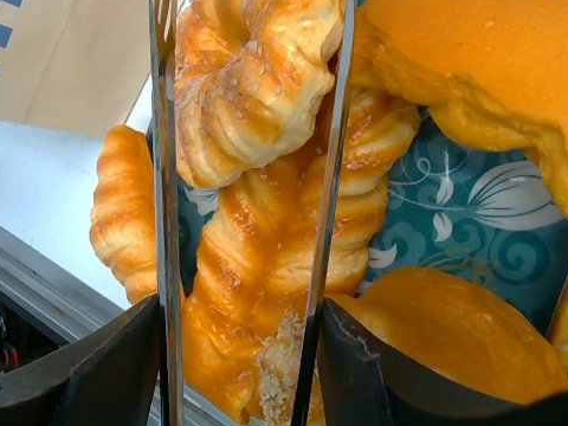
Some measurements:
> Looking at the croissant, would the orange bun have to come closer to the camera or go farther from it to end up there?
Farther
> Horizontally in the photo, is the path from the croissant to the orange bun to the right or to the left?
Right
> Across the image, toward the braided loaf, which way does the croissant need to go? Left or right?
Right
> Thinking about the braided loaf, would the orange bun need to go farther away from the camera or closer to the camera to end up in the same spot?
Farther
